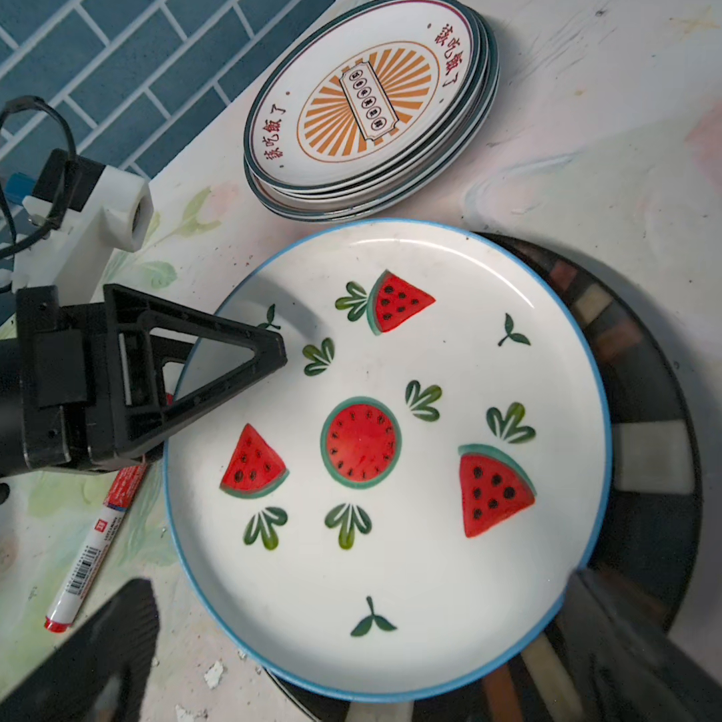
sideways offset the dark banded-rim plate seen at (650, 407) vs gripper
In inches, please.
4.8 in to the right

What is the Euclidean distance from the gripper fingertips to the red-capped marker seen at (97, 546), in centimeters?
25.7 cm

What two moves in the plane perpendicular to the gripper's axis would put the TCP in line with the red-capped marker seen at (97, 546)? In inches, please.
6.2 in to the left, 5.8 in down

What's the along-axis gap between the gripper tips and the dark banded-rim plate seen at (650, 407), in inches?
3.5 in

